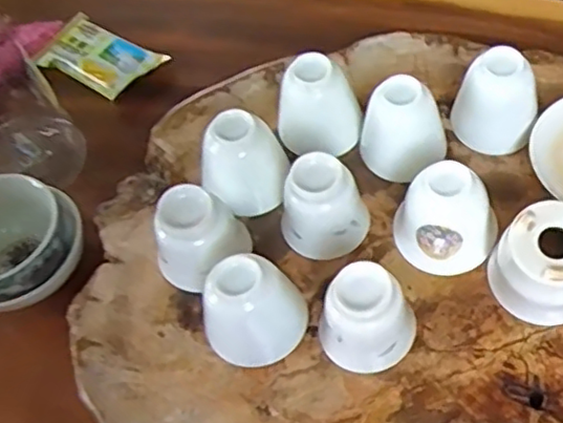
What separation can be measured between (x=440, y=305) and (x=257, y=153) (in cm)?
13.3

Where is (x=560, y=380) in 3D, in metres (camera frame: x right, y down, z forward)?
(0.145, 0.088, 0.320)

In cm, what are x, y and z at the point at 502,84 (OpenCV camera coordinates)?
(12.7, -7.3, 36.5)

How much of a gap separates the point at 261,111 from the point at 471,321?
190 millimetres

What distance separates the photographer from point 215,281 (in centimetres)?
33.2

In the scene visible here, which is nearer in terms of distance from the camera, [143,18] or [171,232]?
[171,232]

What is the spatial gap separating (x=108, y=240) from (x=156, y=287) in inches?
1.65

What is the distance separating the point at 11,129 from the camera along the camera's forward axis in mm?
543

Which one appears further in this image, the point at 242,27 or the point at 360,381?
the point at 242,27

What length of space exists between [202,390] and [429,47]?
0.27 metres

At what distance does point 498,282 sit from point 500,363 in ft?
0.14

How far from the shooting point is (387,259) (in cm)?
37.1

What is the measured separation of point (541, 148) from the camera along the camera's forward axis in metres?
0.38

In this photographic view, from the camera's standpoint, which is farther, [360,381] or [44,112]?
[44,112]

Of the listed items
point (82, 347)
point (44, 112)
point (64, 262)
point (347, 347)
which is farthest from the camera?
point (44, 112)

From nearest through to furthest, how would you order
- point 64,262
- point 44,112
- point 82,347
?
point 82,347, point 64,262, point 44,112

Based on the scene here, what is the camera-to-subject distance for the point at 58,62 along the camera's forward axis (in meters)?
0.55

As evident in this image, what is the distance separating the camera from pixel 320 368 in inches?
13.61

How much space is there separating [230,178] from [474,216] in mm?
141

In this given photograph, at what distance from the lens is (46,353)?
0.43 m

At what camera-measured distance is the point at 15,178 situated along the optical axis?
0.43 metres

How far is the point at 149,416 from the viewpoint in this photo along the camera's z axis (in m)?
0.34

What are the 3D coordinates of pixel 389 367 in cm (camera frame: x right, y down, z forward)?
(5.7, 8.3, 33.9)
